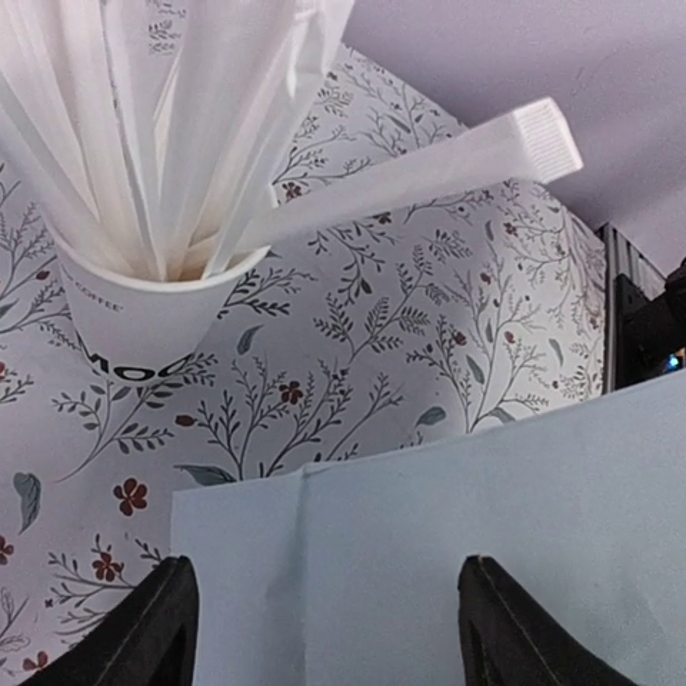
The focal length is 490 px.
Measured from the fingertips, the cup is 11.6 centimeters away.
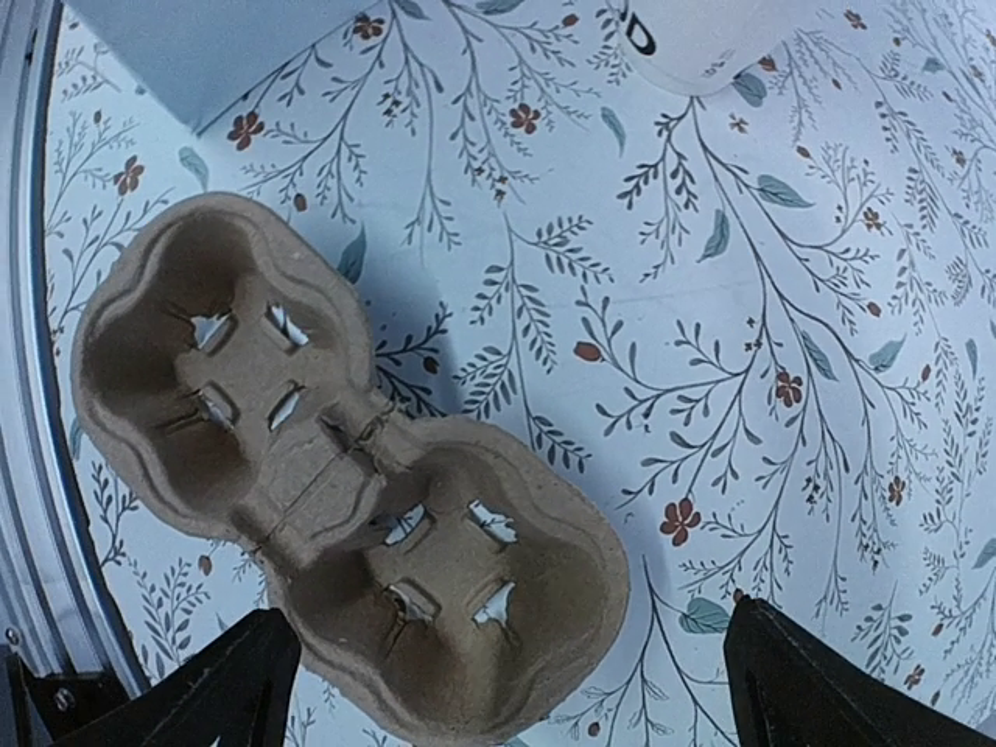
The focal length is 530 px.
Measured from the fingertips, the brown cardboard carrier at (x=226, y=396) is 15.3 centimeters away.
